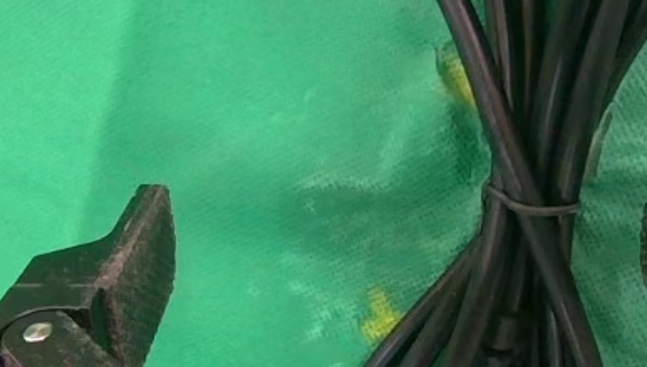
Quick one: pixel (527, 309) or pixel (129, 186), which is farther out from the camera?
pixel (129, 186)
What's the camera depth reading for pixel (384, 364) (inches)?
7
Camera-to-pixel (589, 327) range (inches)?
6
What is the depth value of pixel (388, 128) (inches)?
7
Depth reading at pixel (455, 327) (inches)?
6
